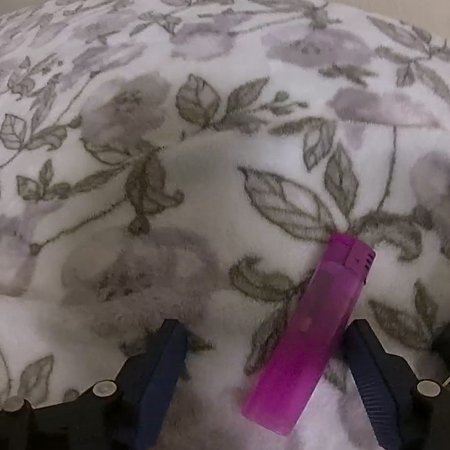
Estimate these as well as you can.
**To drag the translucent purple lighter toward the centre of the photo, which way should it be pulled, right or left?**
left

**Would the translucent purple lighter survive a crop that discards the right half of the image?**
no

